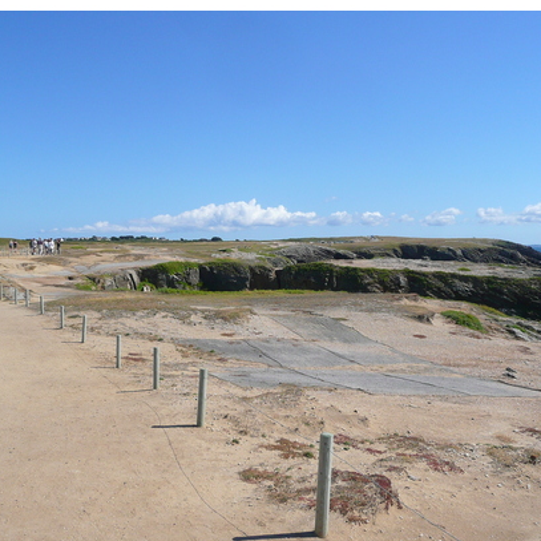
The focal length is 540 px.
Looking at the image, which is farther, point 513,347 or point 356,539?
point 513,347

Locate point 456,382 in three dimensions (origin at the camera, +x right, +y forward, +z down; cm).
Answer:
(626, 1822, 377)

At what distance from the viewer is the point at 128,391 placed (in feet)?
43.7

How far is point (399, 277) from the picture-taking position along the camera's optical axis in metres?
49.9

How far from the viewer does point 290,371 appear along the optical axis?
58.7 feet

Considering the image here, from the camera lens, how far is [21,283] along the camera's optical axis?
125 ft

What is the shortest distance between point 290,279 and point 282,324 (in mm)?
28569

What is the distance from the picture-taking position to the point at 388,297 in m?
37.9

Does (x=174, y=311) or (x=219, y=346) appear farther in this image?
(x=174, y=311)

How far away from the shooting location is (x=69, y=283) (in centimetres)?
3976

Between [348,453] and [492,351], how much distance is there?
1757cm

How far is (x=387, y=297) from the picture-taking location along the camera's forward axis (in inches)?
1494

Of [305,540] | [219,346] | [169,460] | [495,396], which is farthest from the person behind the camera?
[219,346]

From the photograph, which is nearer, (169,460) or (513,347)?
(169,460)

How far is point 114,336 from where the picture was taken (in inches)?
826

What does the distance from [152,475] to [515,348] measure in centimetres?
2228

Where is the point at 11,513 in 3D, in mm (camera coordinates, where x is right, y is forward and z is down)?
(-3387, 6989, 3181)

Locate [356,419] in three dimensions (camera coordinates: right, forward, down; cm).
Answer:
(199, 1246, 344)

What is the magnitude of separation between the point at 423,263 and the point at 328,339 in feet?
116

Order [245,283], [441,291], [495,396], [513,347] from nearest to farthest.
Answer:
[495,396] < [513,347] < [441,291] < [245,283]

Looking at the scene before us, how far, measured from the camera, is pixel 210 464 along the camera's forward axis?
9.02 m

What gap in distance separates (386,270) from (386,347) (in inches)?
1085

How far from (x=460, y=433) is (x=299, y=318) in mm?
16980
